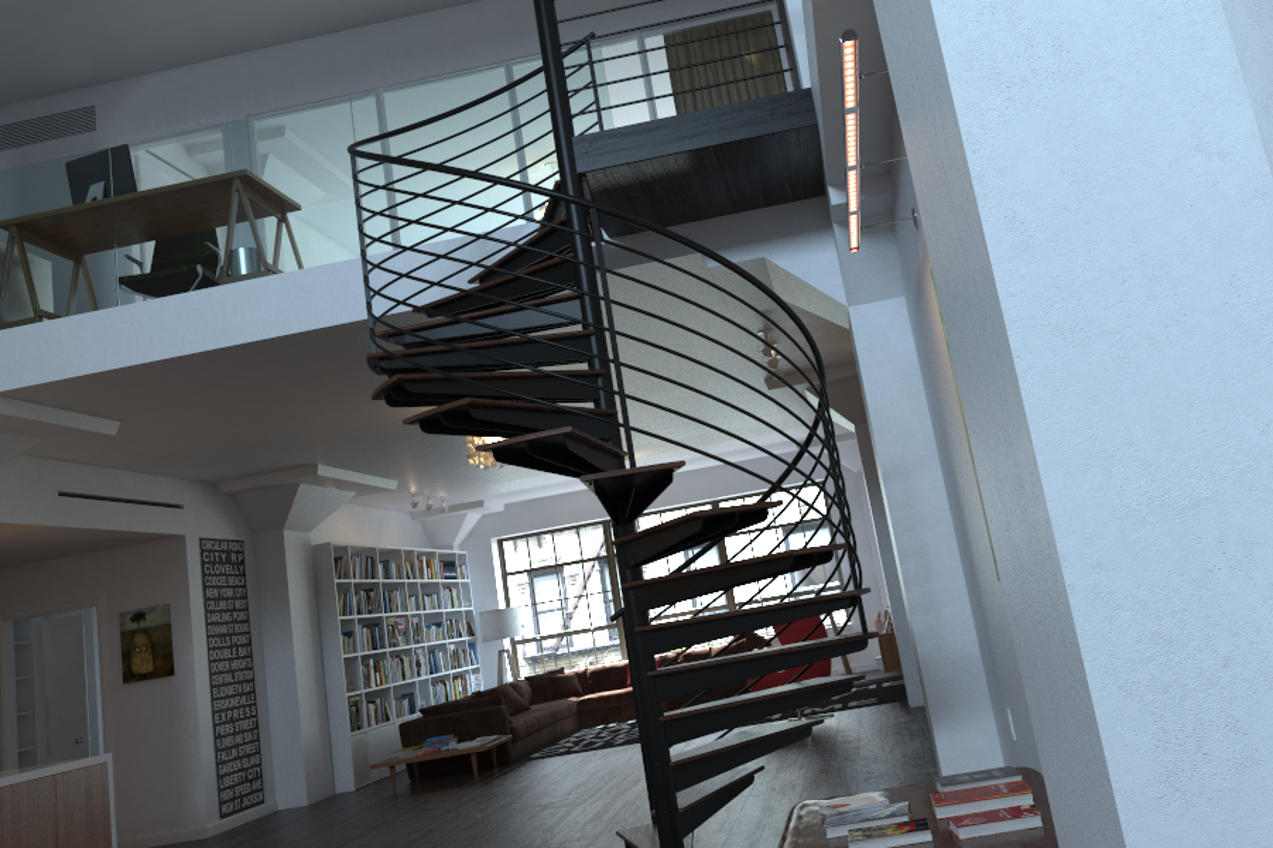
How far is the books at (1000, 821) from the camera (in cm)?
336.5
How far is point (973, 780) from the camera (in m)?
3.972
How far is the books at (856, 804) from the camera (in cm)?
399.1
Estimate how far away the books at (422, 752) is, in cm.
1166.4
